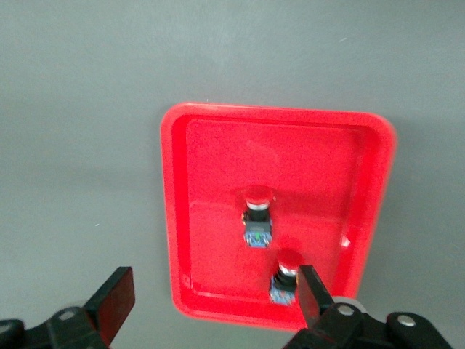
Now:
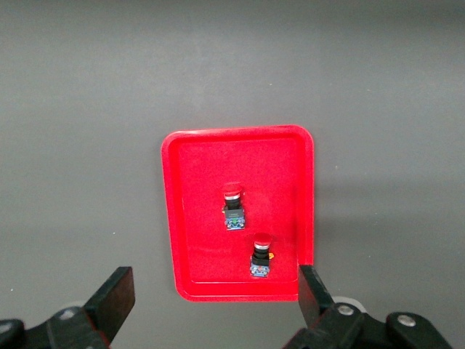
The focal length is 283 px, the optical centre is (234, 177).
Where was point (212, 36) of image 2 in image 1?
out of view
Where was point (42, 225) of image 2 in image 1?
[5, 204]
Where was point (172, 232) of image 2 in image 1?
[171, 237]
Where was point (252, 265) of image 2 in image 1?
[273, 288]
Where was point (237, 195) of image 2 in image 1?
[266, 205]
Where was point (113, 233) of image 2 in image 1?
[96, 225]
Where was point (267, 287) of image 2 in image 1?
[288, 314]
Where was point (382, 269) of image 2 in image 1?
[445, 313]
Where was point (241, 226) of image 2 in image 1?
[265, 243]
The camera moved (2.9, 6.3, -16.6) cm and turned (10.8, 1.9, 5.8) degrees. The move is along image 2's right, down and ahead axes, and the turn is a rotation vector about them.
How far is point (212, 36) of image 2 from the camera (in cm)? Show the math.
In image 1: out of view, so can't triangulate
Depth ≈ 48.2 cm
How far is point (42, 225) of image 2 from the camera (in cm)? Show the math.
In image 1: (5, 204)
Lens distortion: small
Corrected for the turn = (5, 204) rotated by (-10.8, -1.9, -5.8) degrees = (-15, 287)
Parallax in y = 287 - 225 = 62 px
Pixels from centre = 287 - 177 = 110 px
Depth = (focal length · move down - pixels from centre · move ahead) / parallax = (283 · 6.3 - 110 · (-16.6)) / 62 = (1782.9 - (-1826)) / 62 = 3608.9 / 62 = 58.2 cm
